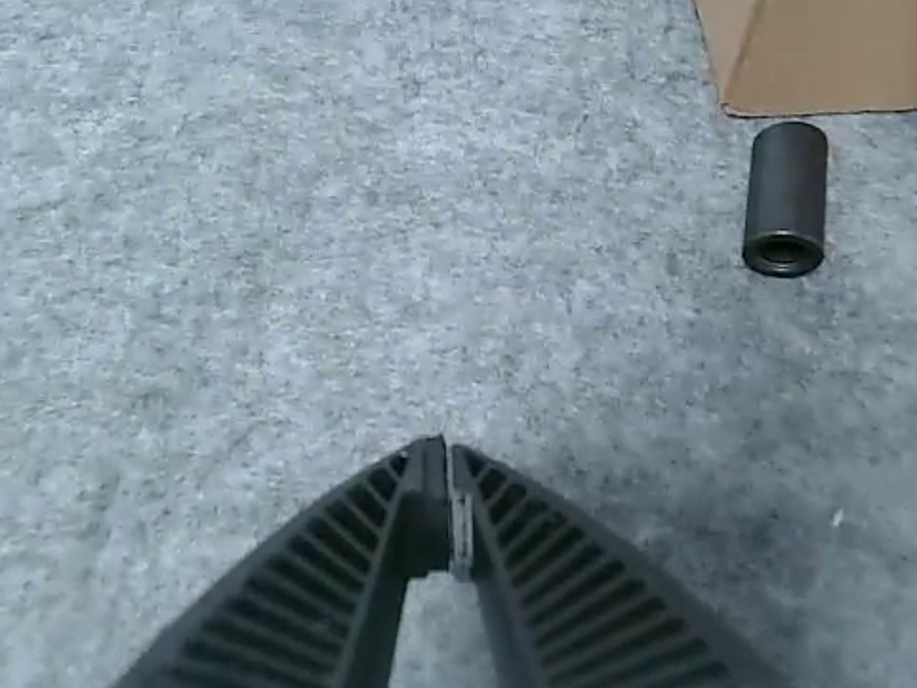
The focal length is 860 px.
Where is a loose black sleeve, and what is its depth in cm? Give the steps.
Position in the image: (786, 197)
Endpoints: (782, 277), (788, 123)
Apparent size = sqrt((788 - 782)**2 + (277 - 123)**2) = 154 px
True size ~ 3.8 cm
Depth = focal length * true size / apparent size = 860 * 3.8 / 154 = 21.2 cm
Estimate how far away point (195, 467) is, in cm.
18.2
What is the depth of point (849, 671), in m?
0.164
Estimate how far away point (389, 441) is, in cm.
18.5
